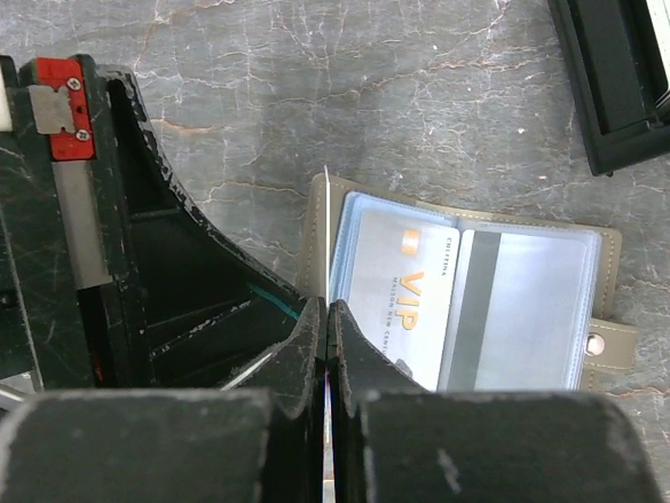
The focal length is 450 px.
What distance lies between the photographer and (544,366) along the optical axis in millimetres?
192

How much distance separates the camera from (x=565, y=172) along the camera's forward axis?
0.726 ft

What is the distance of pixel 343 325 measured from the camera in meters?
0.12

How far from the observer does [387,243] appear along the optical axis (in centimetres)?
20.0

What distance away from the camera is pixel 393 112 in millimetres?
239

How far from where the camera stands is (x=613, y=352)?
0.20m

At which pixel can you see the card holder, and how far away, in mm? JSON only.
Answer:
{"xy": [527, 312], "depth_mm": 196}

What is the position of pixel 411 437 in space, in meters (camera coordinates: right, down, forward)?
(0.006, 0.013, 0.032)

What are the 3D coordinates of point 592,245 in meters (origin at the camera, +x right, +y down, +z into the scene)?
(0.106, -0.002, 0.184)

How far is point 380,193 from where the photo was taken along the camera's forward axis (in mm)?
238

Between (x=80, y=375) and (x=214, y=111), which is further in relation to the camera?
(x=214, y=111)

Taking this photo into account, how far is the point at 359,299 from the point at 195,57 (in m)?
0.18

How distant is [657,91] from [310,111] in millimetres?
158

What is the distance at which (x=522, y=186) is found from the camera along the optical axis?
0.23 m

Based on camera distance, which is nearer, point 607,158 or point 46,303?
point 46,303

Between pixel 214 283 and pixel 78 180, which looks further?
pixel 214 283

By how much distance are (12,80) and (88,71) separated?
0.01m

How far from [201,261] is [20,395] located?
0.21 m
